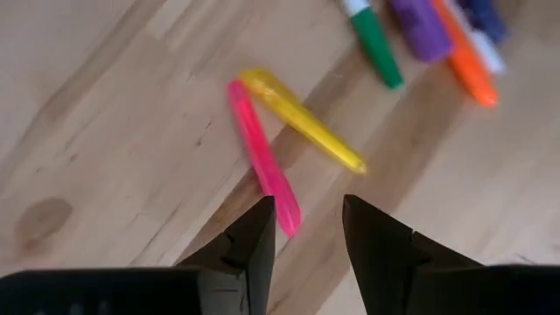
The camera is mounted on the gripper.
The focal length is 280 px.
[request] Where in the image can you see a purple marker?
[reply] (420, 31)
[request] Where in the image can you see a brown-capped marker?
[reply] I can't find the brown-capped marker in this picture.
[request] At what distance from the camera does the pink marker appear? Reply in plain English.
[reply] Roughly 15.4 cm.
[request] Please tell me the depth of the orange marker as seen from the camera. Reply in plain English.
[reply] The camera is 16.8 cm from the orange marker.
[request] Locate the yellow marker and estimate the distance from the camera (cm).
[reply] (301, 122), 15.5 cm
